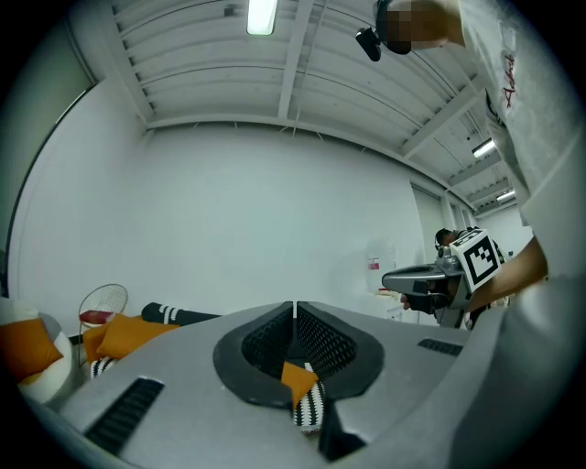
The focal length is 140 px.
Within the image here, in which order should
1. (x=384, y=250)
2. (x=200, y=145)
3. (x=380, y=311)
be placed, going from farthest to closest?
(x=200, y=145) → (x=384, y=250) → (x=380, y=311)

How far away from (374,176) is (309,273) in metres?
1.608

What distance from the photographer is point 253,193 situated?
1276 mm

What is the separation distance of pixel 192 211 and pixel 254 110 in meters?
1.372

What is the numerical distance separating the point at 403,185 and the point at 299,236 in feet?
6.535

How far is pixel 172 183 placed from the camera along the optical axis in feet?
3.672

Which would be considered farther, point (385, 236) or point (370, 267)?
point (385, 236)

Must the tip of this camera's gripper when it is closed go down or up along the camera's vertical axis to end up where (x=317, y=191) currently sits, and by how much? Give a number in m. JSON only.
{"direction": "up", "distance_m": 0.494}

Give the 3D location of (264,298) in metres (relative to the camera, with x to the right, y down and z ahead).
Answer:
(-0.250, 0.537, 1.066)

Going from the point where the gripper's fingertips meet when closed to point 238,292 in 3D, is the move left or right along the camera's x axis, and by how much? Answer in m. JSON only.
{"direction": "left", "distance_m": 0.466}

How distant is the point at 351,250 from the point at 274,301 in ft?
2.897

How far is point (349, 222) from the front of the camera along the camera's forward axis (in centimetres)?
142.0

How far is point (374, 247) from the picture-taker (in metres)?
1.180

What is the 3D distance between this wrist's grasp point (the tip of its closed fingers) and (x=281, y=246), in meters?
1.105

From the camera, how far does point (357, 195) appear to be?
1.539m

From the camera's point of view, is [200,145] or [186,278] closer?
[186,278]

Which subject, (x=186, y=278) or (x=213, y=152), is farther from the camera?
(x=213, y=152)

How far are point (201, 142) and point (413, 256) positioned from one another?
3086mm

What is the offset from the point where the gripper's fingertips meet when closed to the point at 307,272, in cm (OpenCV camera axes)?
(10.5, 29.6, 108.6)

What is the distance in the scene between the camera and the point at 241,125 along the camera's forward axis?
4.850ft

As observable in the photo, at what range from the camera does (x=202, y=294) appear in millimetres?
965

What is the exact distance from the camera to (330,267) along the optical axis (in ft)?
4.106

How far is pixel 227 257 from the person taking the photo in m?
1.088

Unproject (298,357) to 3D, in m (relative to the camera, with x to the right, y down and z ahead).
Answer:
(0.028, 0.975, 0.864)

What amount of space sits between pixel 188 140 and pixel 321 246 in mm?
2033

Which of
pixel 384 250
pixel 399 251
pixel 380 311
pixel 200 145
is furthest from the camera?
pixel 399 251

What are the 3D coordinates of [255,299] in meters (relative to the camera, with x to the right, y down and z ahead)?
(-0.316, 0.549, 1.049)
